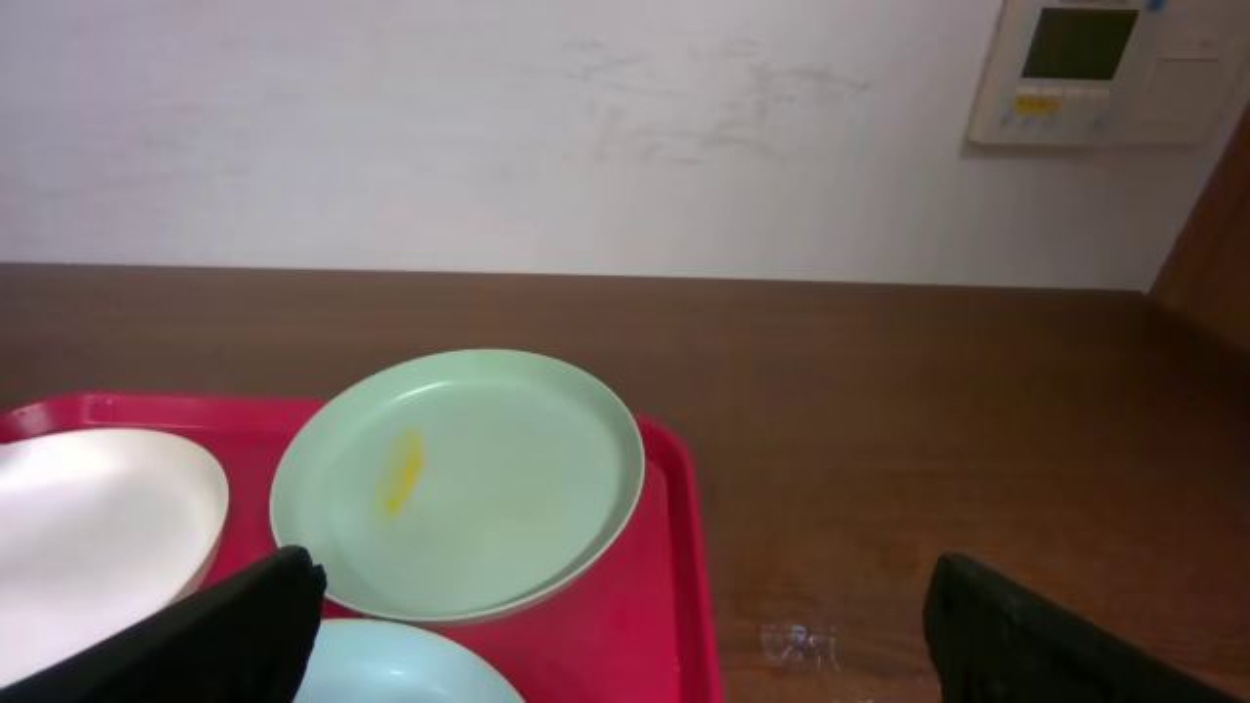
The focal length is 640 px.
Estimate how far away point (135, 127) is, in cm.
55.0
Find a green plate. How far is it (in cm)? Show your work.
Location: (514, 514)
Edge pixels: (274, 486), (641, 486)
Span in pixels = 641 - 274 = 367 px
Physical span ≈ 18.5 cm
Depth = focal length × physical span / span in pixels = 640 × 18.5 / 367 = 32.3 cm
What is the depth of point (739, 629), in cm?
28.0
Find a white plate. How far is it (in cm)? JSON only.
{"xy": [114, 495], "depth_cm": 32.9}
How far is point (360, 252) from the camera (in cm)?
61.2
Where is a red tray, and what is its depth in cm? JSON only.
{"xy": [614, 643], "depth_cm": 27.0}
